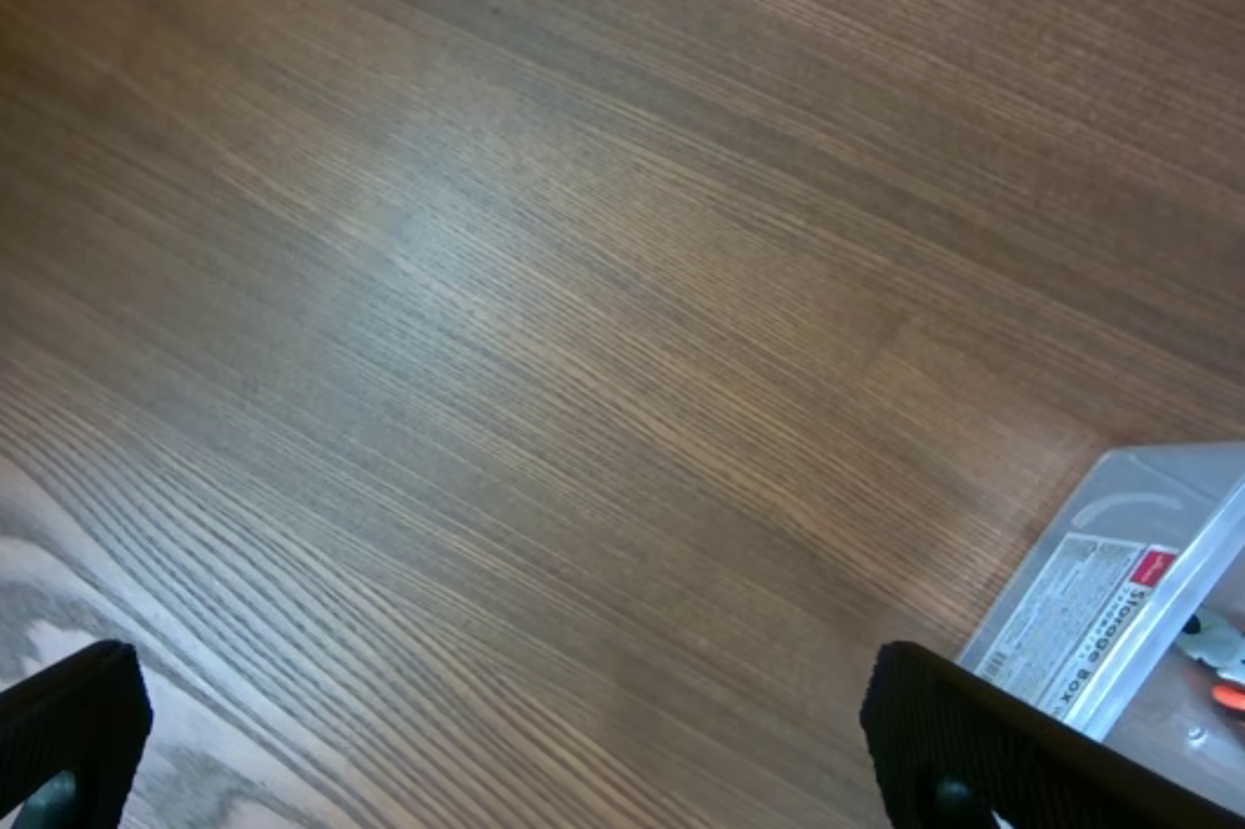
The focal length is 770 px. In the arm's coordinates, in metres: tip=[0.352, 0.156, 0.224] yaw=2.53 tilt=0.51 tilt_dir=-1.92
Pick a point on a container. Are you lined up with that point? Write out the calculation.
Container: at (1147, 550)
Spot straight below the gripper: (589, 505)
Error right in the picture ≈ 0.175 m
Error up in the picture ≈ -0.004 m
Picture right, in the arm's axes = (cos(yaw), sin(yaw)) = (cos(2.53), sin(2.53)) = (-0.819, 0.574)
Picture up, in the arm's axes = (-sin(yaw), cos(yaw)) = (-0.574, -0.819)
Move = error right × picture right + error up × picture up = 0.175 × (-0.819, 0.574) + (-0.004) × (-0.574, -0.819) = (-0.141, 0.104) m
Target = tip + move = (0.352, 0.156) + (-0.141, 0.104) = (0.211, 0.260) m
Length of the move = √((-0.141)² + 0.104²) = 0.175 m
Lined up (within 0.02 m)? 0.175 ≥ 0.02, so no
